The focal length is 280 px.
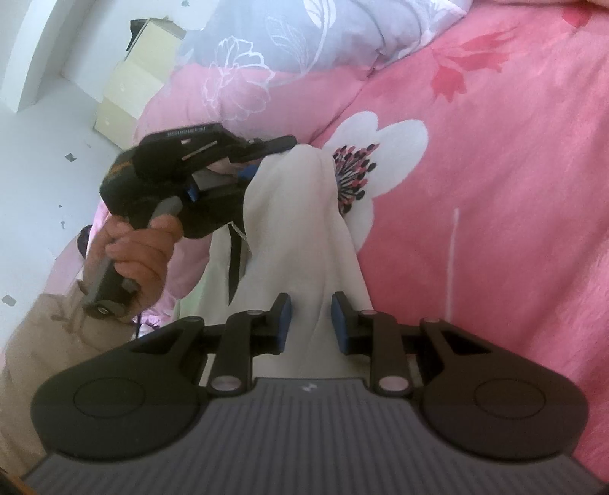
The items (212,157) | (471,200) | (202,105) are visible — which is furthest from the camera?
(202,105)

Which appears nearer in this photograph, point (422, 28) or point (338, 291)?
point (338, 291)

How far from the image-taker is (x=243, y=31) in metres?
0.240

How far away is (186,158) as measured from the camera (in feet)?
0.704

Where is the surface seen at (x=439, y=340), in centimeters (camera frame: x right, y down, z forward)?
(3.8, 3.0, 7.5)

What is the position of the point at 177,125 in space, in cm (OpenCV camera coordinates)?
(-17.6, -15.1, 32.6)

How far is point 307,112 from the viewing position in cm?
33.1

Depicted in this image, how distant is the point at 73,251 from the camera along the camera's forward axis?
1205 mm

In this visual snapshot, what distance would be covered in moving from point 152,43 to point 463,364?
238.5 centimetres

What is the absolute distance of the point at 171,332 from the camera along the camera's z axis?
7.9 centimetres

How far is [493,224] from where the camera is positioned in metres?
0.112

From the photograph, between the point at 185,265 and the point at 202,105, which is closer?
the point at 202,105

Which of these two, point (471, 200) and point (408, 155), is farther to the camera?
point (408, 155)

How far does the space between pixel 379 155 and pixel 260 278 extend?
13.7 cm

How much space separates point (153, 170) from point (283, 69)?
0.174 m

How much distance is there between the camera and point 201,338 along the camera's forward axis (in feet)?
0.270

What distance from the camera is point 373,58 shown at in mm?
299

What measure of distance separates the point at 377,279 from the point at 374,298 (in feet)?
0.038

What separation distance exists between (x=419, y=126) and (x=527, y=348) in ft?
0.567

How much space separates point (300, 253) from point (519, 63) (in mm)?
199

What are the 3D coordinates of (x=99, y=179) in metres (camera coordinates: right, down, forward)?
(-1.582, -0.454, 1.680)

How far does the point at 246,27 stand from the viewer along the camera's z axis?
0.237 meters

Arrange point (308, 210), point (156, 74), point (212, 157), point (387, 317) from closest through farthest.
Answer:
point (387, 317)
point (308, 210)
point (212, 157)
point (156, 74)
